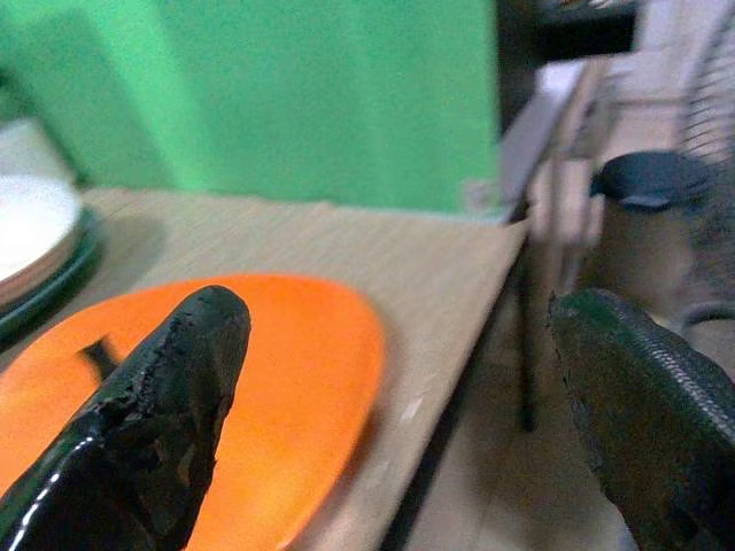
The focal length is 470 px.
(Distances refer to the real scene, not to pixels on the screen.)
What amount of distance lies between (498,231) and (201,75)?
258 millimetres

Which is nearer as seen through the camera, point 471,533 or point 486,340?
point 486,340

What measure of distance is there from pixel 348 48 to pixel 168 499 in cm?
28.6

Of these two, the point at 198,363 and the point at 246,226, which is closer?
the point at 198,363

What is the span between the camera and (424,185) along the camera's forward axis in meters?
0.335

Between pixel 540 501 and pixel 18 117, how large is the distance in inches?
36.63

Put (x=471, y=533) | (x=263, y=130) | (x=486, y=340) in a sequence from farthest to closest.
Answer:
1. (x=471, y=533)
2. (x=263, y=130)
3. (x=486, y=340)

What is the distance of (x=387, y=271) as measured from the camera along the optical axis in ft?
1.005

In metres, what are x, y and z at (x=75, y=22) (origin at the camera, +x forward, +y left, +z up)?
(0.399, 0.249, 0.215)

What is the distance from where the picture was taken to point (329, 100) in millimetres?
326

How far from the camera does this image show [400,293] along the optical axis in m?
0.286

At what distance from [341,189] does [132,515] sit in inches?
13.01

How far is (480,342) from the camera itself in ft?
0.853

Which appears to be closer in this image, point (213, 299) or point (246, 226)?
point (213, 299)

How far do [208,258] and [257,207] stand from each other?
0.246 ft

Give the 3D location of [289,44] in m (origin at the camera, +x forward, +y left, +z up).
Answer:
(0.311, 0.052, 0.153)

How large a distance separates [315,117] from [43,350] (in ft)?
0.768

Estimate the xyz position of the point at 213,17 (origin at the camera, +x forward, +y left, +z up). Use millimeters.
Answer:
(327, 108, 180)

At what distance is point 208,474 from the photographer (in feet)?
0.258

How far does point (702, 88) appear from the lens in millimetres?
377

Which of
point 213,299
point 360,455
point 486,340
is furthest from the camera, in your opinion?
point 486,340

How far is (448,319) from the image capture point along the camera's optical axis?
260 millimetres

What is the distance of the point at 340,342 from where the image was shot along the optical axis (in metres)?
0.250
